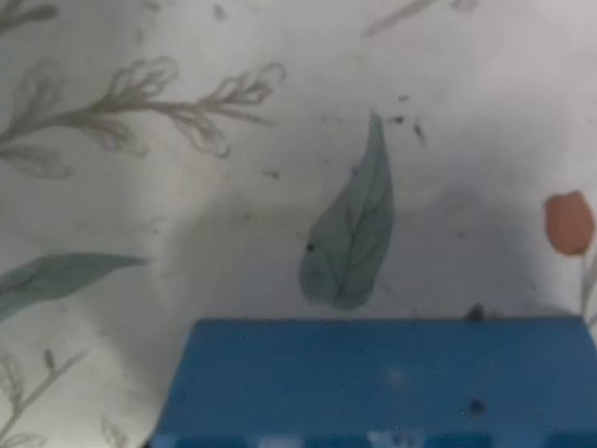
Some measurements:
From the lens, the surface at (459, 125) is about 0.070 m away.
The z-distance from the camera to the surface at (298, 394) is 0.079 m.
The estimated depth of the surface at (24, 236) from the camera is 0.089 m.
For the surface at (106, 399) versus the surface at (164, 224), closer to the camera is the surface at (164, 224).
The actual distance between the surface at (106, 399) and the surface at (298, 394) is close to 0.043 m.
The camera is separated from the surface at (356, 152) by 0.075 m.
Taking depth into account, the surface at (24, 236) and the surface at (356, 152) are 0.050 m apart.
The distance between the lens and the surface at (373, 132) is 0.073 m.
